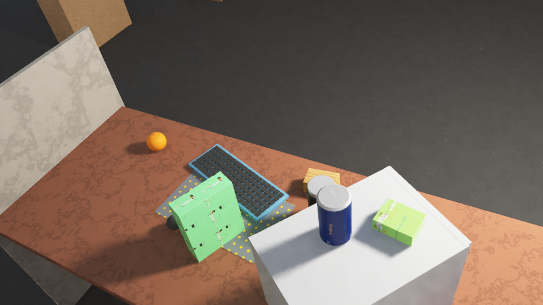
<question>The keyboard at (244, 181) is how far from the box at (208, 215)?
A: 0.5 meters
B: 1.2 meters
C: 0.3 meters
D: 0.7 meters</question>
<answer>C: 0.3 meters</answer>
<question>Work out which of the keyboard at (244, 181) and the box at (208, 215) is closer to the camera.
A: the box
B: the keyboard</question>
<answer>A: the box</answer>
<question>i need the depth for the spot at pixel (231, 221)
A: 2.1 meters
B: 1.2 meters</question>
<answer>B: 1.2 meters</answer>
